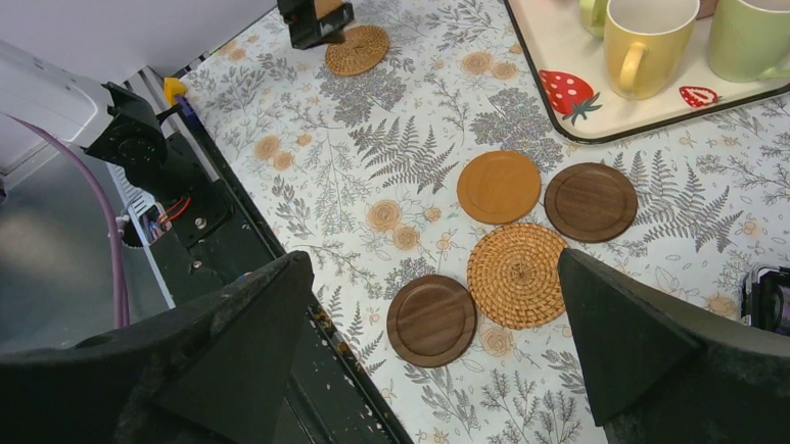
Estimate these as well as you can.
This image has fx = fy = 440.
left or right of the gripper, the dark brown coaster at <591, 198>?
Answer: right
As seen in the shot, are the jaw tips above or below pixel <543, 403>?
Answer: above
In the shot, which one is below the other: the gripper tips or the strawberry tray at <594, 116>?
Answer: the gripper tips
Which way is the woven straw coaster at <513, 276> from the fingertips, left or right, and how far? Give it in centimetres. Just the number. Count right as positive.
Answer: +7.5
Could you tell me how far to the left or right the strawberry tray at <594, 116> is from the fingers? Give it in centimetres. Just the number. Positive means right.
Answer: +17.6
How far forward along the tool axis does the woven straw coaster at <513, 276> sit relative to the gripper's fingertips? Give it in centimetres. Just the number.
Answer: 14.1
